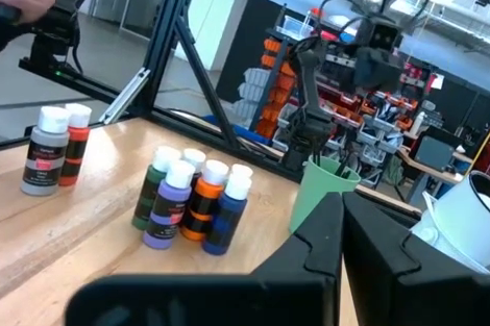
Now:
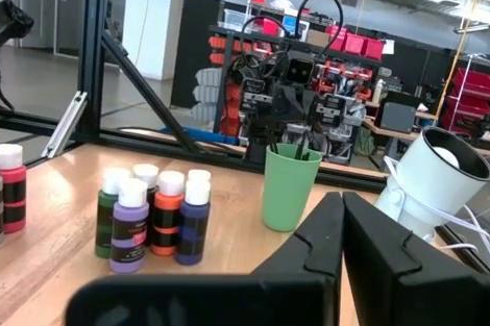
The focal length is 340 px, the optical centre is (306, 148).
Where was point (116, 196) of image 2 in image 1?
[164, 173]
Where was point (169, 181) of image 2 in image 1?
[214, 170]
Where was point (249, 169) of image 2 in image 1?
[282, 173]
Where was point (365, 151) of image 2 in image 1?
[392, 180]
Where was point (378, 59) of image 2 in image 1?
[426, 92]
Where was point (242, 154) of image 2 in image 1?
[279, 158]
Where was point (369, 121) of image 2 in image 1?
[404, 151]
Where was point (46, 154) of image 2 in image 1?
[103, 120]
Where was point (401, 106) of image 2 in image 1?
[440, 143]
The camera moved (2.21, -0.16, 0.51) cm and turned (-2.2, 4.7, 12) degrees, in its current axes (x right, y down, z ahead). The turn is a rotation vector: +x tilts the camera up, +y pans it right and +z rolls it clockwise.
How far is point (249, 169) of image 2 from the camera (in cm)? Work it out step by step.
Match in image 1: (282, 173)
Lens distortion: small
Without the rotation = (282, 173) rotated by (2.2, -4.7, -12) degrees = (258, 168)
Parallax in x = 258 − 249 = 9 px, too small to triangulate
Depth by eye ≈ 74.7 cm
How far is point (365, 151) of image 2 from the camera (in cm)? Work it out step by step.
Match in image 1: (392, 180)
Lens distortion: small
Without the rotation = (392, 180) rotated by (2.2, -4.7, -12) degrees = (366, 151)
Parallax in x = 366 − 365 = 1 px, too small to triangulate
Depth by eye ≈ 397.9 cm
